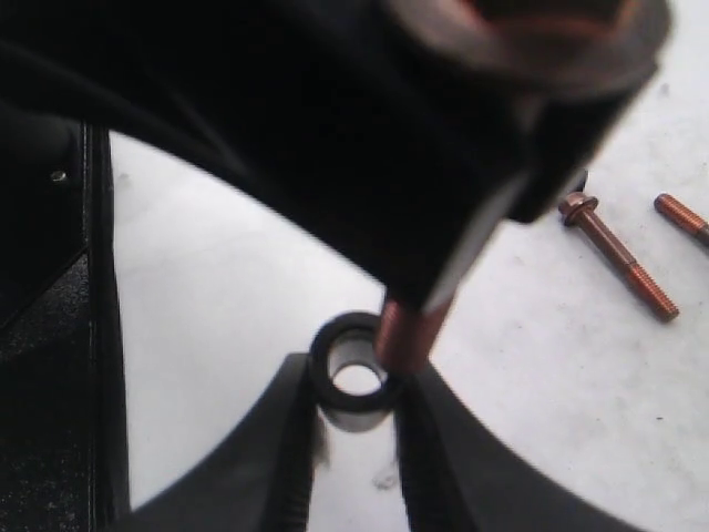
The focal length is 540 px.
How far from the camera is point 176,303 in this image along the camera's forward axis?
271 millimetres

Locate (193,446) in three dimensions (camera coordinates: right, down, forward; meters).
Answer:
(-0.067, 0.085, 0.228)

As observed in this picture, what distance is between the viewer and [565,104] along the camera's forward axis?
0.047 m

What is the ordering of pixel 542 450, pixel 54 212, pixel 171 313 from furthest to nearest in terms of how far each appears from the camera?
pixel 54 212 > pixel 171 313 > pixel 542 450

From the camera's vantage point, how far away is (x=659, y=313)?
0.250 metres

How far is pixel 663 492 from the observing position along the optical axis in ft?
0.681

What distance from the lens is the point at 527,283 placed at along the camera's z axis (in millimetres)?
267

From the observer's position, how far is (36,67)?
7.4 centimetres

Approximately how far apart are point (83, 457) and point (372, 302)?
14.0 centimetres

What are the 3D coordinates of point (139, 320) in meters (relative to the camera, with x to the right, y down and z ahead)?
(-0.105, 0.038, 0.266)

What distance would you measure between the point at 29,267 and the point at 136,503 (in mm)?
137

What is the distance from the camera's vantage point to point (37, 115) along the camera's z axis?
299 millimetres

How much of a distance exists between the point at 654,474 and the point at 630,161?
0.575 ft

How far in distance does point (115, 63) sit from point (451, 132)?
0.048 metres

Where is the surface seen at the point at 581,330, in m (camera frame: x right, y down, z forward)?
(0.104, 0.041, 0.251)

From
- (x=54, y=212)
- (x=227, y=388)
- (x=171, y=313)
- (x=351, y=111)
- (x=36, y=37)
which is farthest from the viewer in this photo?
(x=54, y=212)

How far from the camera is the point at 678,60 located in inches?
14.44

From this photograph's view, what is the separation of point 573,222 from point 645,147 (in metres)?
0.079

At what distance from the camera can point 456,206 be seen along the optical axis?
4.6 centimetres

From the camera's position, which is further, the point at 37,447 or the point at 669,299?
the point at 669,299

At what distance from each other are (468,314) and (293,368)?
0.167 m

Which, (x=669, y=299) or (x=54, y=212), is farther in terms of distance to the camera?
(x=54, y=212)

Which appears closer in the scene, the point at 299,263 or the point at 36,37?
the point at 36,37
